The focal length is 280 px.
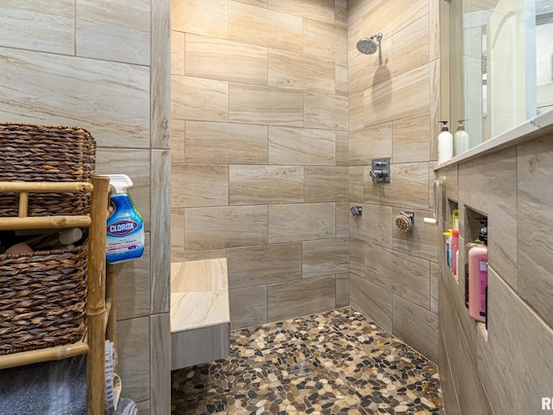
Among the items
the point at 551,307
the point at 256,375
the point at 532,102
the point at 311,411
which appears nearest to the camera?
the point at 551,307

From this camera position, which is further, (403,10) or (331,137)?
(331,137)

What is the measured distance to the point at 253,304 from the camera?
7.08 feet

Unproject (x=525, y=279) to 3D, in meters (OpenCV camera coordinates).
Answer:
(0.39, 0.11, 0.43)

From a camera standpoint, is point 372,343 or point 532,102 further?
point 372,343

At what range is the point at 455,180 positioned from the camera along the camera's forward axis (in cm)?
107

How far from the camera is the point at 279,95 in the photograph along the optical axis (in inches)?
86.8

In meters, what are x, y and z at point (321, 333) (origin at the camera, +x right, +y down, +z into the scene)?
(0.32, 0.91, 2.04)

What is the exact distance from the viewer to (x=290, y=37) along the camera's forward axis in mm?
2221

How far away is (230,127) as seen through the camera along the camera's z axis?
2077mm

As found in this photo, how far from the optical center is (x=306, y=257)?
2317 millimetres

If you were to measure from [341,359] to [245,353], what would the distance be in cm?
61

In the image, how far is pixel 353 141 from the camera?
7.82 feet

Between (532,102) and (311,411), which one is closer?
(532,102)

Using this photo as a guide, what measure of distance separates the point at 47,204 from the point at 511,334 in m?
0.95

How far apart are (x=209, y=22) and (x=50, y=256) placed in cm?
197

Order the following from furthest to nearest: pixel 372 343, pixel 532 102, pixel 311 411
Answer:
1. pixel 372 343
2. pixel 311 411
3. pixel 532 102

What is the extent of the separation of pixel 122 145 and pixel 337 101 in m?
1.91

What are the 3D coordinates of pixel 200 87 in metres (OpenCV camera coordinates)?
(-0.53, -0.83, 1.99)

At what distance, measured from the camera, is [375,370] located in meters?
1.62

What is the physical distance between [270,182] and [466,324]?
62.1 inches

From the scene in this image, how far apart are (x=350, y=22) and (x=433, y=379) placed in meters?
2.65

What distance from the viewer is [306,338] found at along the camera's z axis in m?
1.98
